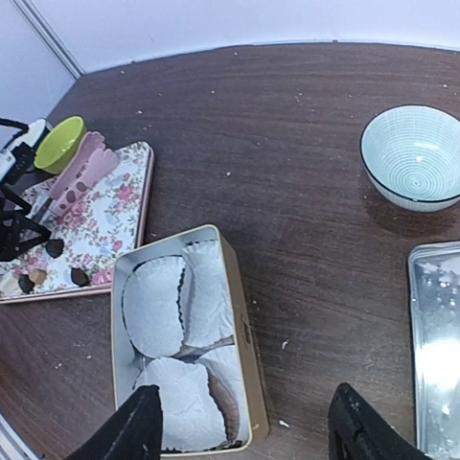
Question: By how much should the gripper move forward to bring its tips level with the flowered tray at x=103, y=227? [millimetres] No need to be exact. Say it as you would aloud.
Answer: three hundred two millimetres

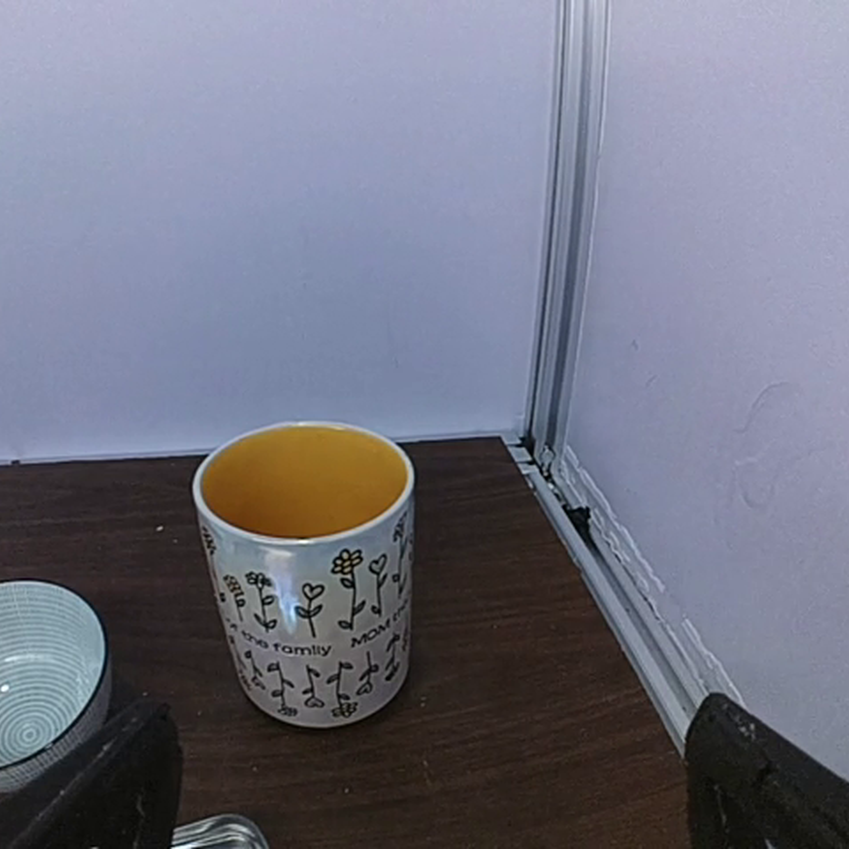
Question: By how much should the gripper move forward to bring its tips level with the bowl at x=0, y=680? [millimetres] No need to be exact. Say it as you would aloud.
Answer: ninety-three millimetres

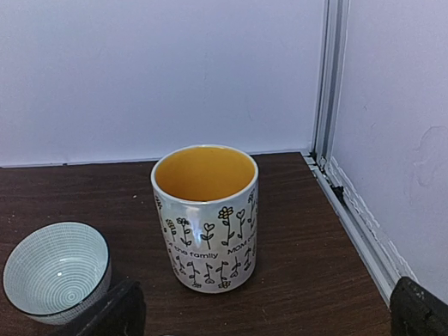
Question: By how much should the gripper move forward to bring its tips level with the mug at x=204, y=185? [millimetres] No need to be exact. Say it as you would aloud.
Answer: one hundred seventy-three millimetres

